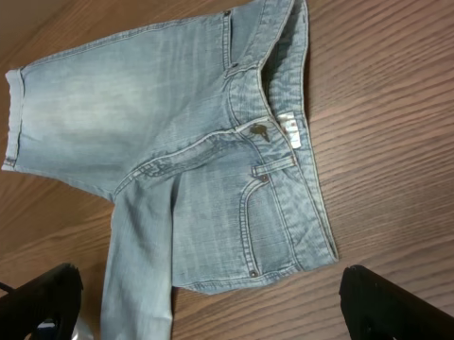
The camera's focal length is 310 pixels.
1. Should the TCP slide left or right to align with the denim shorts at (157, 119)?
For the denim shorts, it's left.
2. How far should the end effector advance along its axis to be level with the denim shorts?
It's 36.3 centimeters.
